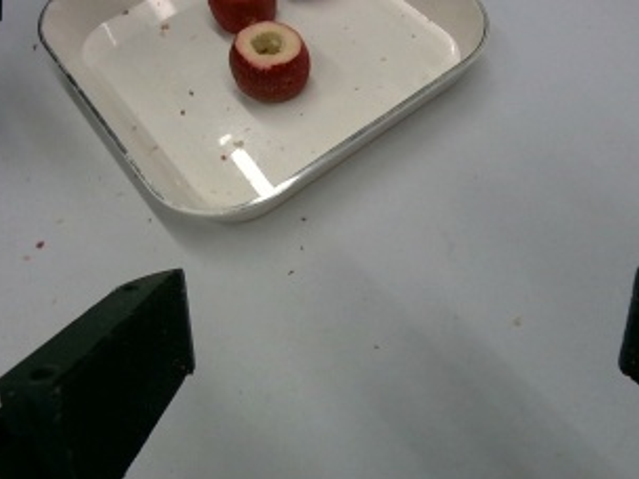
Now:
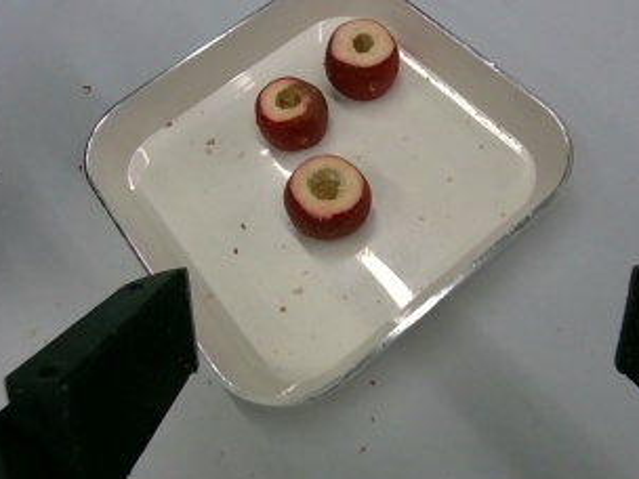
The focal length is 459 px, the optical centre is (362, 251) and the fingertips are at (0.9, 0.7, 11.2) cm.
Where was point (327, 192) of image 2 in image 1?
[269, 53]
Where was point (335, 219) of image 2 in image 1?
[274, 70]
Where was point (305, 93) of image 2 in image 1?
out of view
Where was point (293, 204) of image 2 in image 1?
[236, 58]
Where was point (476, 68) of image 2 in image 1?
out of view
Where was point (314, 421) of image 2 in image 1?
[247, 249]
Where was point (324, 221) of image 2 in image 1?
[264, 72]
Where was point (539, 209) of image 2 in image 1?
[454, 68]
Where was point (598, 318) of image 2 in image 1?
[508, 168]
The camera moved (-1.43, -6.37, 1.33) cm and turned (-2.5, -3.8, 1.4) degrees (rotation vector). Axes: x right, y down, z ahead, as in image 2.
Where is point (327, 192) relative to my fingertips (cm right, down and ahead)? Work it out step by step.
Match in image 1: (269, 53)
Lens distortion: small
With the camera's turn undone = (269, 53) rotated by (2.5, 3.8, -1.4) degrees = (294, 33)
Parallax in y = 33 - 192 = -159 px
Pixels from centre = 33 - 251 = -218 px
Depth = (focal length × move down - pixels from centre × move ahead) / parallax = (459 × (-6.37) - (-218) × 1.33) / (-159) = (-2923.83 - (-289.94)) / (-159) = -2633.89 / (-159) = 16.6 cm
Right of the camera = (x - centre x) × depth / focal length = (327 - 362) × 16.6 / 459 = -1.3 cm
Down from the camera = (y - centre y) × depth / focal length = (192 - 251) × 16.6 / 459 = -2.1 cm
Offset = (right, down, depth) - fingertips = (-1.3, -2.1, 16.6) - (0.9, 0.7, 11.2) = (-2.2, -2.8, 5.4) cm
Between the fingers? no
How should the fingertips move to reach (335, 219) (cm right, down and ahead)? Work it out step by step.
Match in image 1: (274, 70)
Lens distortion: small
With the camera's turn undone = (274, 70) rotated by (2.5, 3.8, -1.4) degrees = (299, 50)
Parallax in y = 50 - 219 = -169 px
Pixels from centre = 50 - 251 = -201 px
Depth = (focal length × move down - pixels from centre × move ahead) / parallax = (459 × (-6.37) - (-201) × 1.33) / (-169) = (-2923.83 - (-267.33)) / (-169) = -2656.5 / (-169) = 15.7 cm
Right of the camera = (x - centre x) × depth / focal length = (335 - 362) × 15.7 / 459 = -0.9 cm
Down from the camera = (y - centre y) × depth / focal length = (219 - 251) × 15.7 / 459 = -1.1 cm
Offset = (right, down, depth) - fingertips = (-0.9, -1.1, 15.7) - (0.9, 0.7, 11.2) = (-1.8, -1.8, 4.5) cm
Between the fingers? no
